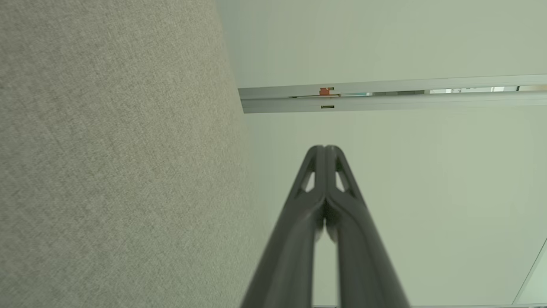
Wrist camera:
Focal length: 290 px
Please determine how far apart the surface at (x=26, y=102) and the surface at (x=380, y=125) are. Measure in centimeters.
Just about 73.3 cm.
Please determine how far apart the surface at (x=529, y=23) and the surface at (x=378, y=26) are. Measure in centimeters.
Just about 33.4 cm.
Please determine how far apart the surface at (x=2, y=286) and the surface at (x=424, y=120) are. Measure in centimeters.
Just about 79.9 cm.
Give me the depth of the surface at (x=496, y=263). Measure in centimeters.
About 98.3 cm from the camera.
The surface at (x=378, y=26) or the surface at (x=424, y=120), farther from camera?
The surface at (x=424, y=120), it's more distant.
